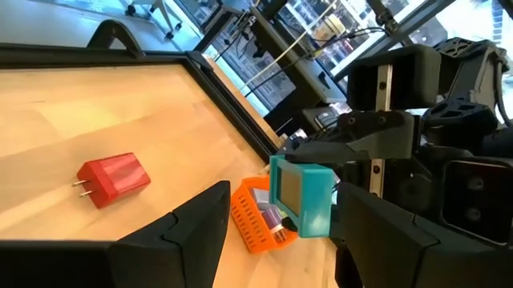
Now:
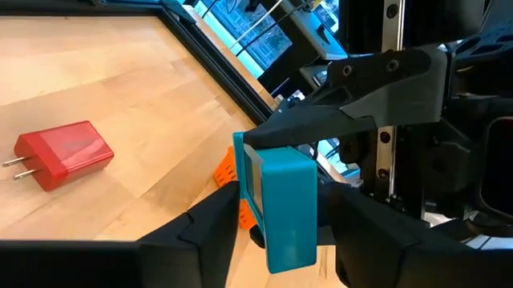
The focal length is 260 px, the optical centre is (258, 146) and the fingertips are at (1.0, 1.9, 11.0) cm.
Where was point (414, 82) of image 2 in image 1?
[394, 132]
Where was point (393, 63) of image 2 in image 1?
[381, 119]
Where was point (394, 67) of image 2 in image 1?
[382, 121]
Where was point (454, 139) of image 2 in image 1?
[422, 173]
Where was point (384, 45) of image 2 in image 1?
[377, 106]
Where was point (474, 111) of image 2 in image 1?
[436, 155]
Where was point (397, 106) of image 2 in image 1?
[384, 146]
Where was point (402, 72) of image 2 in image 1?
[387, 125]
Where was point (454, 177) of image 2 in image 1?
[421, 198]
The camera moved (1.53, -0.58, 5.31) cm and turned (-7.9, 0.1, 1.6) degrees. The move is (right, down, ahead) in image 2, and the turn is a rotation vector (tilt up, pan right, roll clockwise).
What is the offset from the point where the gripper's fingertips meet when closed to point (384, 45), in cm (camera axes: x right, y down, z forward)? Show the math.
Match in image 1: (377, 106)
Lens distortion: small
Without the rotation = (377, 106) rotated by (7.9, -0.1, -1.6) degrees = (379, 65)
Shift in y = 65 - 45 = 20 px
Pixels from centre = 65 - 146 = -81 px
Depth = (focal length * move down - pixels from centre * move ahead) / shift = (260 * (-0.58) - (-81) * 5.31) / 20 = (-150.8 - (-430.11)) / 20 = 279.31 / 20 = 14.0 cm
Right of the camera = (x - centre x) * depth / focal length = (384 - 258) * 14.0 / 260 = 6.8 cm
Down from the camera = (y - centre y) * depth / focal length = (45 - 146) * 14.0 / 260 = -5.4 cm
Offset = (right, down, depth) - fingertips = (6.8, -5.4, 14.0) - (1.0, 1.9, 11.0) = (5.8, -7.3, 3.0) cm
Between the fingers? no
